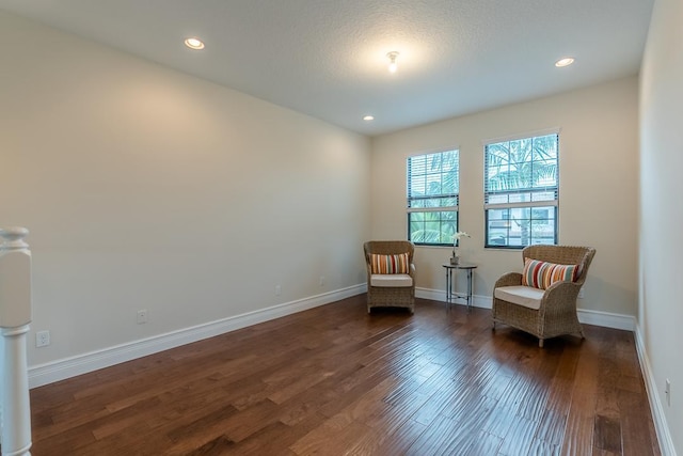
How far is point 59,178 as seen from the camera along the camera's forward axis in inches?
100.0

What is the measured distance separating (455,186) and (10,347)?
15.7 ft

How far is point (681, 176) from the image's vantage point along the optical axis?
4.81ft

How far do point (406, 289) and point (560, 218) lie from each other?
207 cm

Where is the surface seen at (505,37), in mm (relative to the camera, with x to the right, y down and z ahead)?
(1370, -1588, 2686)

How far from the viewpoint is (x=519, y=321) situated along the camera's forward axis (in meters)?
3.36

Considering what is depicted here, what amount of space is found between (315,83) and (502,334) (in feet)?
11.3

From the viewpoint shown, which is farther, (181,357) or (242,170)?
(242,170)

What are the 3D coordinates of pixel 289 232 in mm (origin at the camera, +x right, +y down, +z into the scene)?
(-701, 58, 4352)

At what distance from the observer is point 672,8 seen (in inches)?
66.0

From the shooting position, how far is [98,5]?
227 cm

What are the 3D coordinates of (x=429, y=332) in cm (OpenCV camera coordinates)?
(97, 116, 355)

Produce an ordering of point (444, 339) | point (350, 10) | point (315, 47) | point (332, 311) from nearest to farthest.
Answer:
point (350, 10) → point (315, 47) → point (444, 339) → point (332, 311)

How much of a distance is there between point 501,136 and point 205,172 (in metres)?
3.77

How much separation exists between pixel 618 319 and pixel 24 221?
5647 millimetres

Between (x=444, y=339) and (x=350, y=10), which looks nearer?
(x=350, y=10)

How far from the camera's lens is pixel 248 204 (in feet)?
12.6

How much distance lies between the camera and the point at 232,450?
172 cm

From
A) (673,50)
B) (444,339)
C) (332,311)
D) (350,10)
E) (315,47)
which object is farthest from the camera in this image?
(332,311)

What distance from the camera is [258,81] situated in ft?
11.5

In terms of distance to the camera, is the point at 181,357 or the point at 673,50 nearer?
the point at 673,50

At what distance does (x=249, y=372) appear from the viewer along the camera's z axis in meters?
2.64

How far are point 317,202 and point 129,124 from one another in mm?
2481
